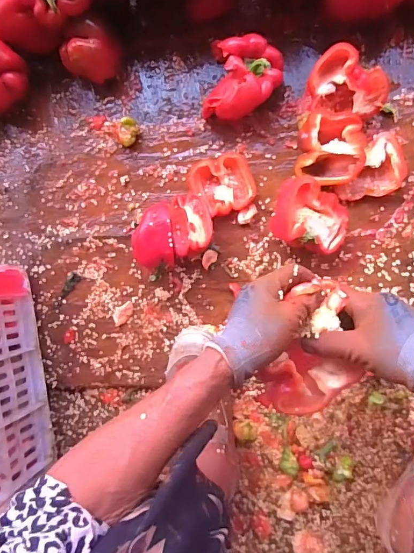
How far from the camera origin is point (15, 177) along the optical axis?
0.64 meters

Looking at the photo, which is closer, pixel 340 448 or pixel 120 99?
pixel 340 448

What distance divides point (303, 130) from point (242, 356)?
322 mm

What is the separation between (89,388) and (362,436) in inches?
15.72

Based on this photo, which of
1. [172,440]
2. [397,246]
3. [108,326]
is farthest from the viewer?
[108,326]

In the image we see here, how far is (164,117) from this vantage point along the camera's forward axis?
59.6 cm

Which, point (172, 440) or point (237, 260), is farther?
point (237, 260)

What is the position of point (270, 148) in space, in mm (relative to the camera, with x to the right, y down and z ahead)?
(91, -184, 567)

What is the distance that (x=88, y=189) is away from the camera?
0.62 metres

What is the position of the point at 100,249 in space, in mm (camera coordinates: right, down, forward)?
(-161, -41, 609)

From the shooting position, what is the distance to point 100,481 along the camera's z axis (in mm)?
314

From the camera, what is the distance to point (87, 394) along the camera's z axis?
0.62m

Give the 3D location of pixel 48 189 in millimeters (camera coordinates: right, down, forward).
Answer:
(-249, -136, 627)

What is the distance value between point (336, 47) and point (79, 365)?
22.11 inches

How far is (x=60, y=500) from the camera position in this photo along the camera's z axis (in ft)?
0.96

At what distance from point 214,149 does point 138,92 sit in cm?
15.1

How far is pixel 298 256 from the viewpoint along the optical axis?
55.6 centimetres

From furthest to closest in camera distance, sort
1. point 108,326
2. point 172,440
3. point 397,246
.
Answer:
1. point 108,326
2. point 397,246
3. point 172,440

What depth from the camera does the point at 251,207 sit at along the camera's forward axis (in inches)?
22.07

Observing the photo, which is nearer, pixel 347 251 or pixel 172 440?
pixel 172 440

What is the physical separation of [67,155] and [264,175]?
1.015 feet

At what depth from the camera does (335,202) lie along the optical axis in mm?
507

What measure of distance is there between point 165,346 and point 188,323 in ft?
0.16
